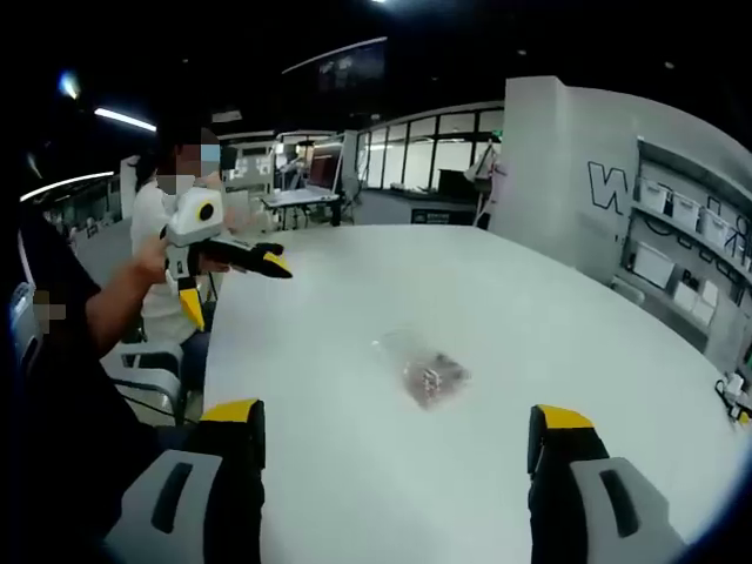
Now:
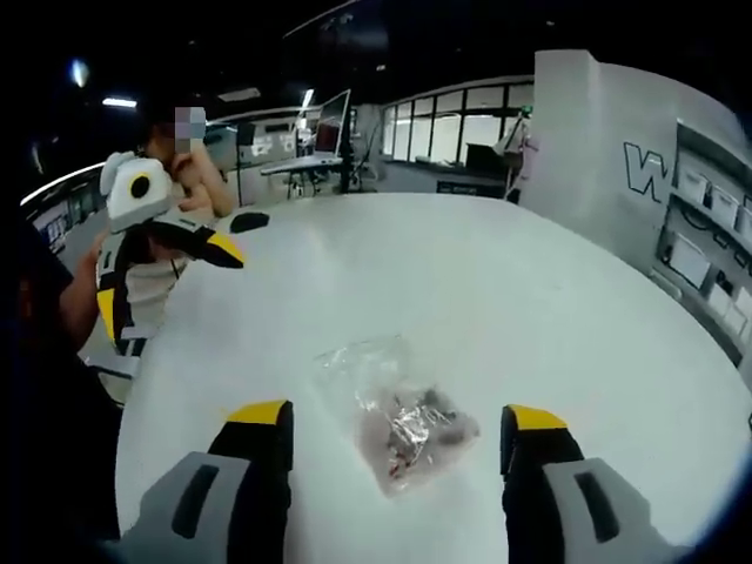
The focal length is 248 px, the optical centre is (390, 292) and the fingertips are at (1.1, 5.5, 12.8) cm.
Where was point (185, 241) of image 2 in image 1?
[239, 257]
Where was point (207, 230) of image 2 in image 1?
[263, 249]
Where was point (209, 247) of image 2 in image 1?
[264, 262]
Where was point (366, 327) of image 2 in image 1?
[389, 327]
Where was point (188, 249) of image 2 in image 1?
[243, 264]
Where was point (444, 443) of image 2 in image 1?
[454, 381]
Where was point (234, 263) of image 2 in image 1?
[285, 275]
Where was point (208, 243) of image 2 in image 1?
[264, 259]
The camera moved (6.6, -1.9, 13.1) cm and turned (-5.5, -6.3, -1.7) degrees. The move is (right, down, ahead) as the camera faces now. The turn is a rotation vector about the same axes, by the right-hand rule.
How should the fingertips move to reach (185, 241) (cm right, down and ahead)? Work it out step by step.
Match in image 1: (239, 257)
Lens distortion: too large to triangulate
Estimated depth: about 19.4 cm
Right of the camera: about -22.1 cm
Down from the camera: about -5.5 cm
From the fingertips = (right, down, depth) - fingertips = (-22.1, -5.5, 19.4) - (1.1, 5.5, 12.8) = (-23.2, -11.0, 6.6) cm
If I closed now, would that point be between the fingertips? no
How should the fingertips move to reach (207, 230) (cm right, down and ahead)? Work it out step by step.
Match in image 1: (263, 249)
Lens distortion: too large to triangulate
Estimated depth: about 21.7 cm
Right of the camera: about -20.7 cm
Down from the camera: about -7.0 cm
From the fingertips = (right, down, depth) - fingertips = (-20.7, -7.0, 21.7) - (1.1, 5.5, 12.8) = (-21.8, -12.5, 8.9) cm
If I closed now, would that point be between the fingertips? no
